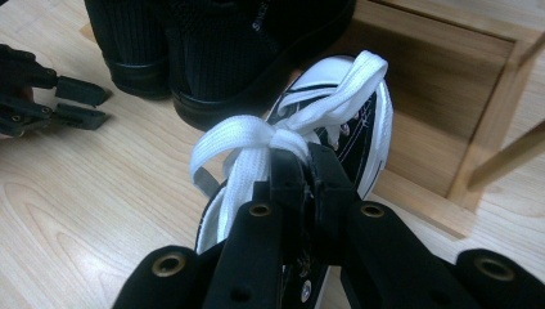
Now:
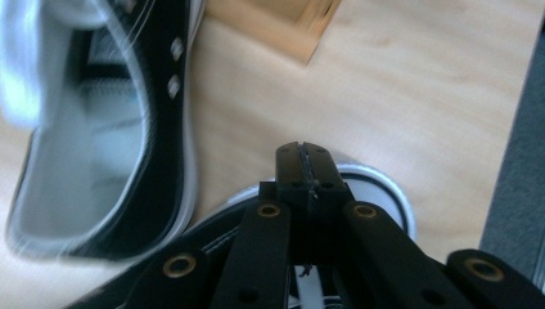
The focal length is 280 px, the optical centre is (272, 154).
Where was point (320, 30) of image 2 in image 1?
[474, 204]
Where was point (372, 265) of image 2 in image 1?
on the gripper
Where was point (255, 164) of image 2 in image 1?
out of view
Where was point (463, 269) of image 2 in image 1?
on the gripper
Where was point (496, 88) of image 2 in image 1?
out of view
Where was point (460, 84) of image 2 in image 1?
out of view
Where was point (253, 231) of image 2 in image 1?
on the gripper
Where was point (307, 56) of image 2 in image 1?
[464, 232]
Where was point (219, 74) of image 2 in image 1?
hidden
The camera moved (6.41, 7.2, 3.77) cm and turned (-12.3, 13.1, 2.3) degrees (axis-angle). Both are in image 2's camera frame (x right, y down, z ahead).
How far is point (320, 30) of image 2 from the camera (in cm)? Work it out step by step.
Same point in image 1: (474, 204)
Lens distortion: small
Without the rotation = (474, 204) rotated by (12.3, -13.1, -2.3) degrees = (388, 135)
Shift in y = 135 - 30 = 105 px
Pixels from centre = 135 - 154 = -19 px
Depth = (focal length · move down - pixels from centre · move ahead) / shift = (280 · 7.2 - (-19) · 3.77) / 105 = (2016 - (-71.63)) / 105 = 2087.63 / 105 = 19.9 cm
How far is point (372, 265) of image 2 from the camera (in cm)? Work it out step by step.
Same point in image 1: it moves with the camera, so can't triangulate
Depth ≈ 5.6 cm
